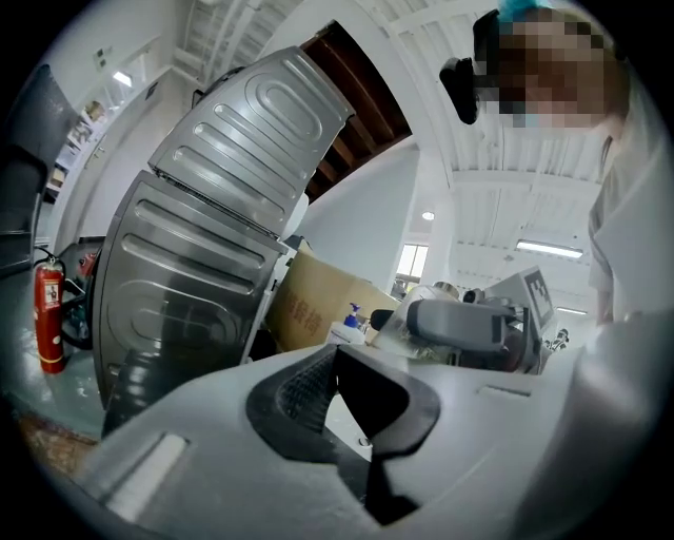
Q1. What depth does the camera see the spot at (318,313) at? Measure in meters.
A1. 0.613

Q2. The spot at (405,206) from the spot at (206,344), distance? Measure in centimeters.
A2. 154.7

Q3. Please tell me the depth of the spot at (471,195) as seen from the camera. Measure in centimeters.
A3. 180.5

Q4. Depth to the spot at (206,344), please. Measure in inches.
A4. 16.2

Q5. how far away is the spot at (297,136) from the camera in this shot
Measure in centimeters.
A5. 50.5

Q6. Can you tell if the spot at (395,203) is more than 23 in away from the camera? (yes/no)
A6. Yes.

